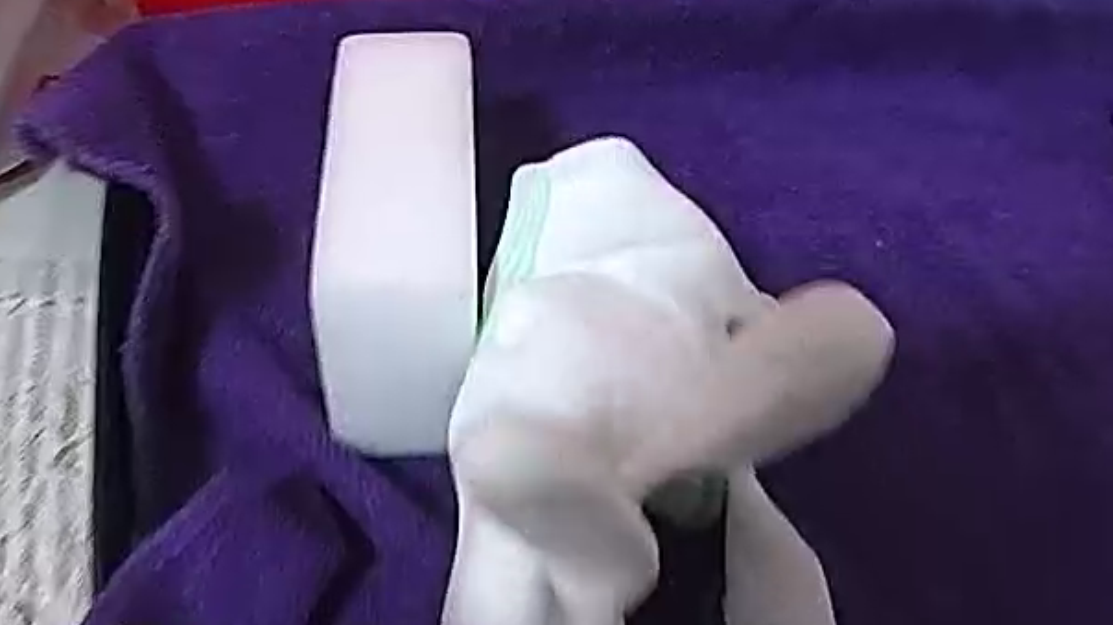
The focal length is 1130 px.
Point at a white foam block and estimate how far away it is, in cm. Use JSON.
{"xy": [398, 131], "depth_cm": 22.1}
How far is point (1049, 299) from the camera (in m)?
0.269
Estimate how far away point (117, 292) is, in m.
0.226
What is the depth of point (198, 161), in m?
0.270
